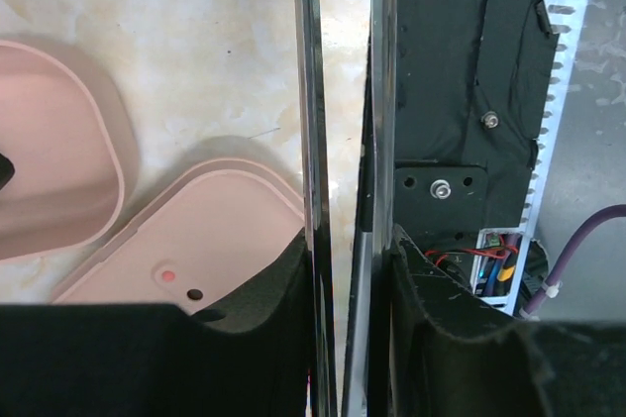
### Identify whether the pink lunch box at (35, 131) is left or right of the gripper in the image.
left

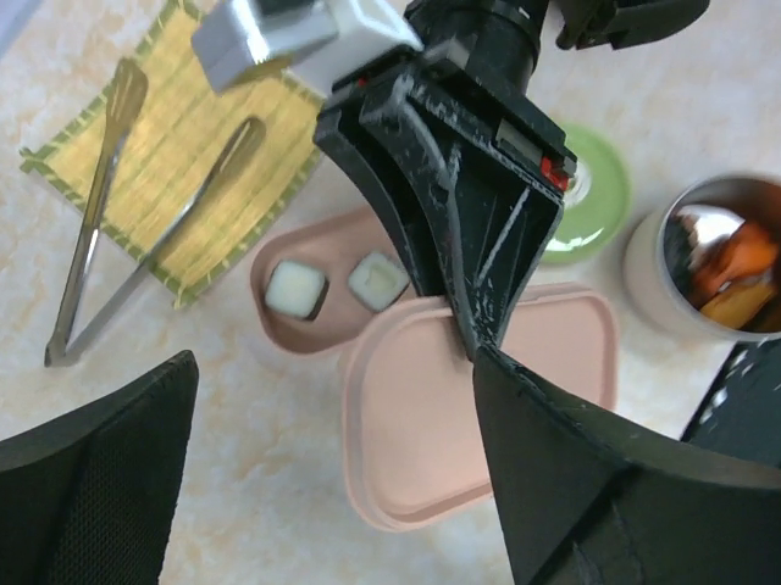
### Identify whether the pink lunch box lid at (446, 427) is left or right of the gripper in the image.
right

